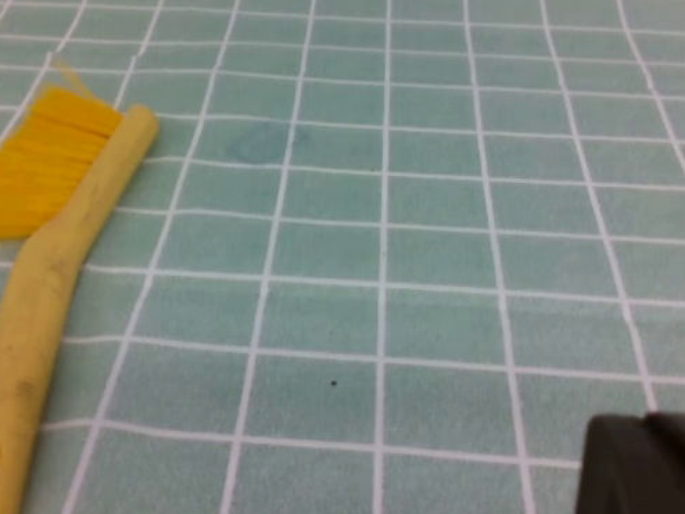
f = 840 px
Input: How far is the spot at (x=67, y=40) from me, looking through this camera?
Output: 494 millimetres
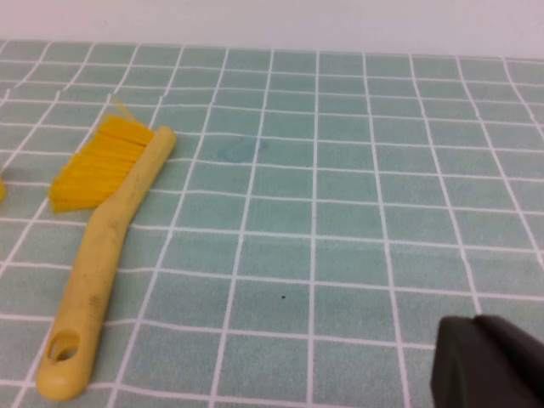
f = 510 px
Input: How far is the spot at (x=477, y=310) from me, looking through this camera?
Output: 301 millimetres
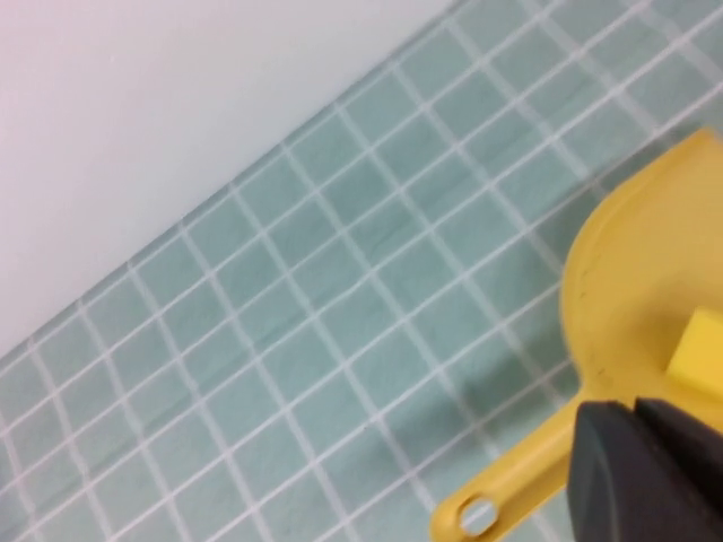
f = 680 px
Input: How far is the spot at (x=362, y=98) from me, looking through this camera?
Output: 579 millimetres
